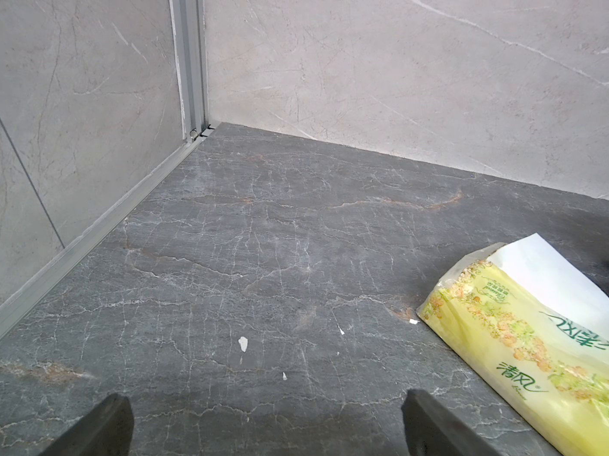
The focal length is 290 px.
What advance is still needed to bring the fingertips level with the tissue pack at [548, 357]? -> 5.4 centimetres.
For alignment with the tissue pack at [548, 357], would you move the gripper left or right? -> Right.
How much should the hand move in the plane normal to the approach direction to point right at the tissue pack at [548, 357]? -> 15.4 centimetres right; 3.5 centimetres down.
